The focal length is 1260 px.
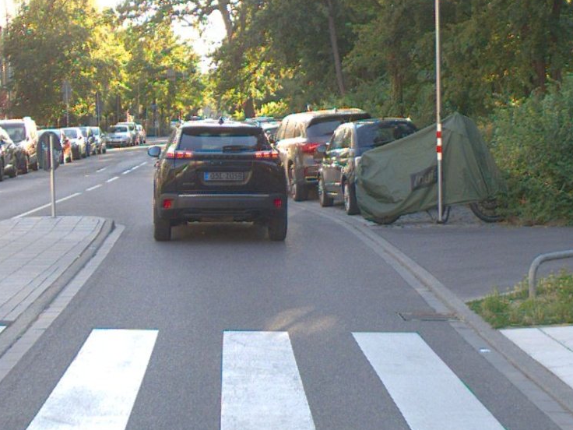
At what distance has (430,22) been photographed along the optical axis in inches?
1212

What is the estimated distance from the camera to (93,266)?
45.6 feet

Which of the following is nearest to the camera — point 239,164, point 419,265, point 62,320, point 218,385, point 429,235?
point 218,385

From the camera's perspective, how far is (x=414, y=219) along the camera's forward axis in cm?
1911

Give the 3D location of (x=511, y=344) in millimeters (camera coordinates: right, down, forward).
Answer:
(1624, 888, 9175)

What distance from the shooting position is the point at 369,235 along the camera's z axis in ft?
58.2

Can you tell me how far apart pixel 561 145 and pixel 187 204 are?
18.1 feet

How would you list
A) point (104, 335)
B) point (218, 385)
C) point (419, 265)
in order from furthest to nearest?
1. point (419, 265)
2. point (104, 335)
3. point (218, 385)

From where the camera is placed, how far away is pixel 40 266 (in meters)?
13.7

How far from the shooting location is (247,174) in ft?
52.0

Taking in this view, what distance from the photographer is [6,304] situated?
1076cm

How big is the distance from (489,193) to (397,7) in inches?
599

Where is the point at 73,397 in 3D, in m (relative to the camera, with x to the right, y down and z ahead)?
(-1.23, 1.00, 7.33)

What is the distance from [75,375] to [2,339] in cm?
141

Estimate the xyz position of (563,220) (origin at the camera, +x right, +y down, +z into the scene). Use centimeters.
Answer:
(382, 7, 1739)

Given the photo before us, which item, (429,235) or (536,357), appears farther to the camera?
(429,235)

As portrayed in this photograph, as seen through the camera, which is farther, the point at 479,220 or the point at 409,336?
the point at 479,220

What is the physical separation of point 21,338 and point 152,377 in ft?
5.49

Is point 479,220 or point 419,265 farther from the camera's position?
point 479,220

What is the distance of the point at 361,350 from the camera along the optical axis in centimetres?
895

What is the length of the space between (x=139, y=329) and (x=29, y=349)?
3.53ft

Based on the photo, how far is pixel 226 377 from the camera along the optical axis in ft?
26.3

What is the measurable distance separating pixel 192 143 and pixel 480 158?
4701 millimetres
